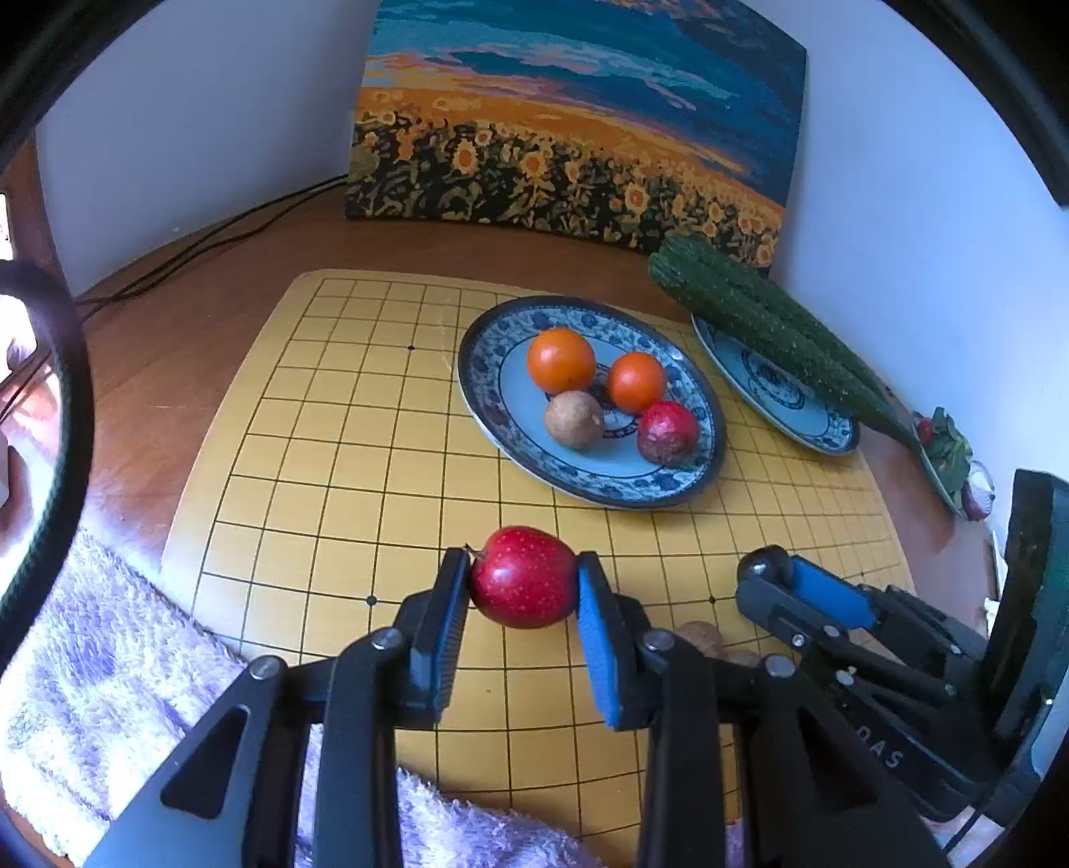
1. Flicking between left and right images of a stereo camera here, which would appear to jump less: the sunflower painting or the red fruit at (525, 583)?
the sunflower painting
2. If this photo were flipped upside down, would the red fruit at (525, 583) appear above the sunflower painting?
yes
3. If paint floods the photo upward from the bottom, does the red fruit at (525, 583) stay clear of it longer than the sunflower painting?
no
